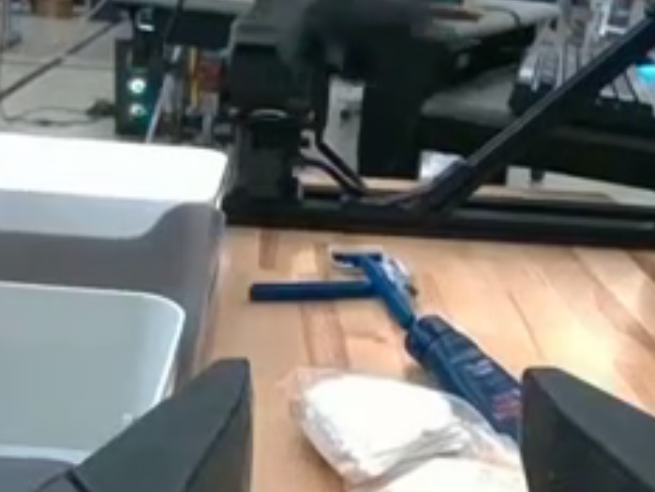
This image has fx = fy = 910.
Q: Depth estimate for the spot at <566, 411>, please. Tell me briefly.
A: About 9.3 cm.
Q: How far does the spot at <602, 282> sit from the spot at <319, 479>? Tell me briefly.
A: Just about 31.7 cm.
Q: Tell which is farther away: the spot at <642, 43> or the spot at <271, 285>. Answer in a sentence.
A: That would be the spot at <642, 43>.
Q: Quick one: the spot at <375, 274> or the spot at <319, 479>, which is farther out from the camera? Answer in a sentence.
A: The spot at <375, 274> is more distant.
